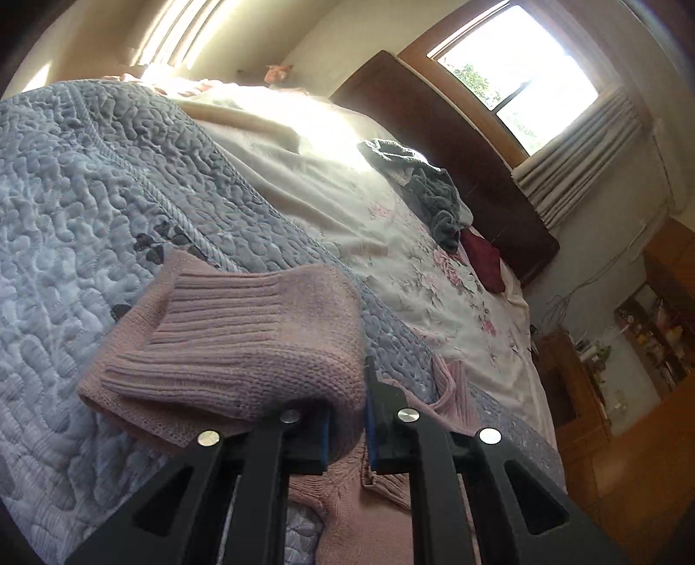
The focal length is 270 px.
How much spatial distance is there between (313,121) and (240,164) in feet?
2.00

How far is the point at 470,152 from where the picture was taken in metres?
1.31

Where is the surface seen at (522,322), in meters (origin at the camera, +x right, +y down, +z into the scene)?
(0.928, 0.142, 1.187)

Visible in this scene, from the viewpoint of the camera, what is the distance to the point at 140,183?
193 millimetres

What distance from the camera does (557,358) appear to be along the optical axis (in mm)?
1663

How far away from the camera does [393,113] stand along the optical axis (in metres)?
1.26

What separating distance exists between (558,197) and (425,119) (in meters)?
1.02

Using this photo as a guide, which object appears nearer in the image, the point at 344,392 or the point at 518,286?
the point at 344,392

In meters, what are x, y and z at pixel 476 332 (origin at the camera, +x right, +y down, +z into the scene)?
(0.357, 0.102, 0.674)

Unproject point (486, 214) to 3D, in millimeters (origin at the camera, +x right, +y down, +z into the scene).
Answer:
(871, -505, 1450)

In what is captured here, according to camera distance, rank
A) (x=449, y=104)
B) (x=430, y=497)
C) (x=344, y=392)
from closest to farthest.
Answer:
(x=430, y=497) → (x=344, y=392) → (x=449, y=104)

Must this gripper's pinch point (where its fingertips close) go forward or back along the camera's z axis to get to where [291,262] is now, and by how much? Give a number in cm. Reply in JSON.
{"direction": "forward", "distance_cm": 16.8}

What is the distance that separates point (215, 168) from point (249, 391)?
334mm

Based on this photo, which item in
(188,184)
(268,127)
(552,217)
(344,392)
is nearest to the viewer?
(344,392)

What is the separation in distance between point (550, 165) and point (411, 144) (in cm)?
94.7

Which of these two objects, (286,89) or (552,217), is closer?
(286,89)

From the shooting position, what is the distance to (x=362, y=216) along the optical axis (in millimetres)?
559

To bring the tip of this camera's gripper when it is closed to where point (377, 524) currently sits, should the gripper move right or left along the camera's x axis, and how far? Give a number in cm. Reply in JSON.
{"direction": "right", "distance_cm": 2.7}

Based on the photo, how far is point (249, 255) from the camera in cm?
25.9

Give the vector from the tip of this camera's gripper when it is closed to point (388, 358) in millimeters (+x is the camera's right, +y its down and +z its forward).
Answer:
(57, 52, 229)

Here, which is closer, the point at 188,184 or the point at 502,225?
the point at 188,184

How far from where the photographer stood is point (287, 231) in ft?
1.10

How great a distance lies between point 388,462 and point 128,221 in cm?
25.5

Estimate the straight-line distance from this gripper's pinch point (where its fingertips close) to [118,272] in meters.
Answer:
0.18

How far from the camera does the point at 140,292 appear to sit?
15.5 cm

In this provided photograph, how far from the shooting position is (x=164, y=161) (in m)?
0.24

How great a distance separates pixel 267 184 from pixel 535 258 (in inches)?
71.76
